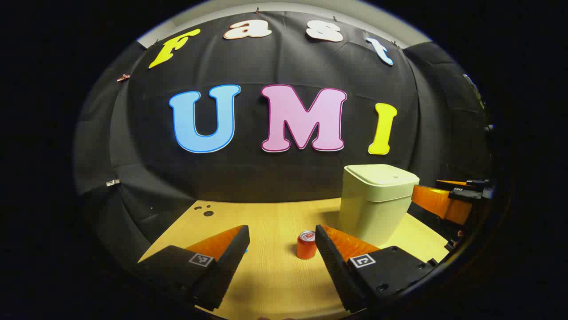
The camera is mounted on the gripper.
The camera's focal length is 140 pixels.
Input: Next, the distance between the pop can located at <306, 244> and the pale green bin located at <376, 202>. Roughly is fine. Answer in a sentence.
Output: The pop can located at <306, 244> and the pale green bin located at <376, 202> sit about 216 millimetres from each other.
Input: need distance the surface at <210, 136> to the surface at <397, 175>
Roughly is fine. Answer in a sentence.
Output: The surface at <210, 136> and the surface at <397, 175> are 674 millimetres apart.
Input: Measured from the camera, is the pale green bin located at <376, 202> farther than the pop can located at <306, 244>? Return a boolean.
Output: false
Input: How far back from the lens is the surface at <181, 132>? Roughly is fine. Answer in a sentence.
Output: The surface at <181, 132> appears at a camera distance of 490 millimetres.
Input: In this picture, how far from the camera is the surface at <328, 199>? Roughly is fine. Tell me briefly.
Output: The surface at <328, 199> is at a depth of 773 millimetres.
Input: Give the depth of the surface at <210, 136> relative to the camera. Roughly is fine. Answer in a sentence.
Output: The range from the camera to the surface at <210, 136> is 526 millimetres.
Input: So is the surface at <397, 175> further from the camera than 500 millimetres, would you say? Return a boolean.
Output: false
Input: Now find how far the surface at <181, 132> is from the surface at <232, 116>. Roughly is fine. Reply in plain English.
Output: Straight-line distance, the surface at <232, 116> to the surface at <181, 132>: 254 millimetres.
